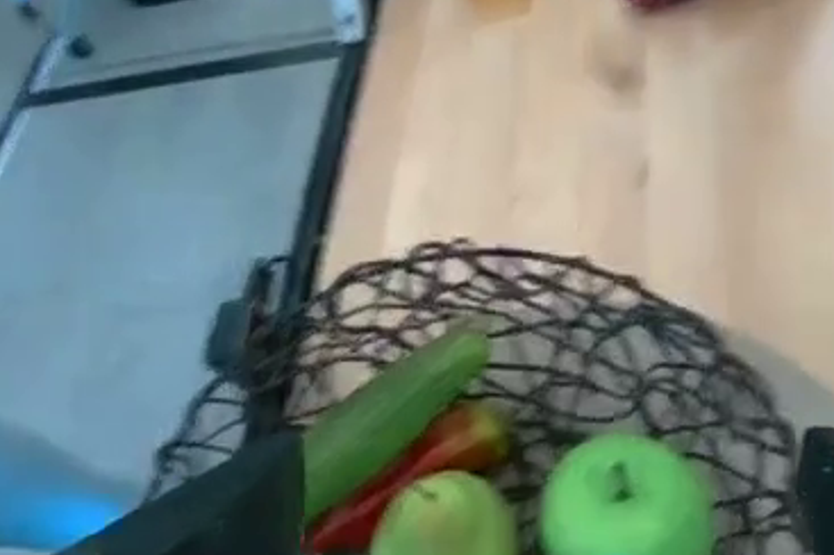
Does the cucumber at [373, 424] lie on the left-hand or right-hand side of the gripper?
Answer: left
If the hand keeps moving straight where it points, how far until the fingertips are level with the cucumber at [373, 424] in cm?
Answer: 24.8 cm
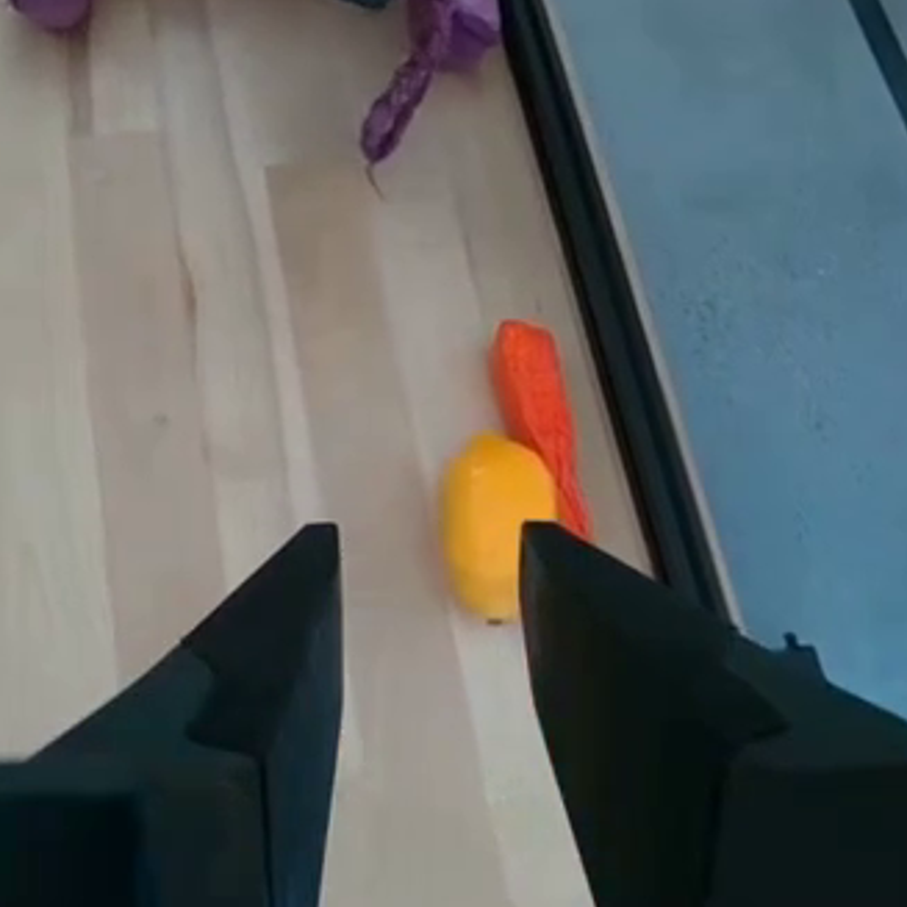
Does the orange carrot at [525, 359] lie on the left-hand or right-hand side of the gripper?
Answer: right
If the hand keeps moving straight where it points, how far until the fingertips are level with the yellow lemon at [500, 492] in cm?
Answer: 24.1 cm
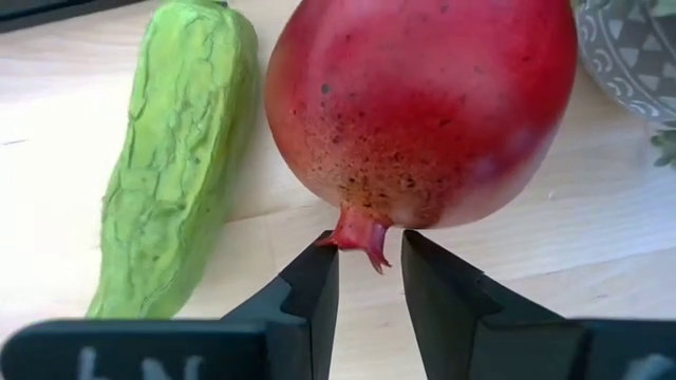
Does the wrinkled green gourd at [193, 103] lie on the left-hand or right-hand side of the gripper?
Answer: left
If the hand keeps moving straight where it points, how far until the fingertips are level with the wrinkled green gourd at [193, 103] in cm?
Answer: 2.0 cm
